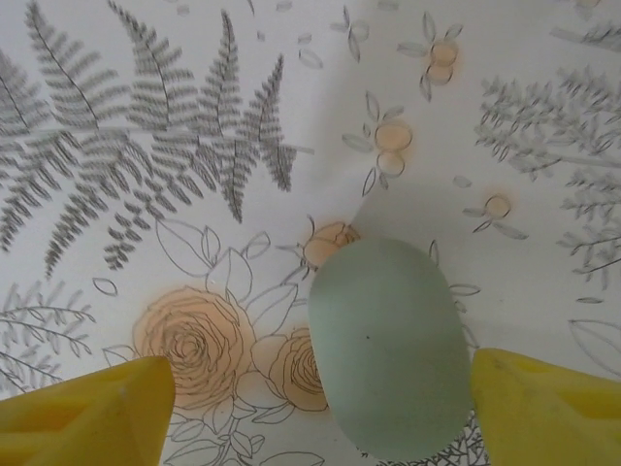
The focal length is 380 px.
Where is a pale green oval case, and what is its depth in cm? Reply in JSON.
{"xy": [388, 345], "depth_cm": 9.9}
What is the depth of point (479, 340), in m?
0.12
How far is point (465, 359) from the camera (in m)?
0.10
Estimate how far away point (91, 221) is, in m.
0.13
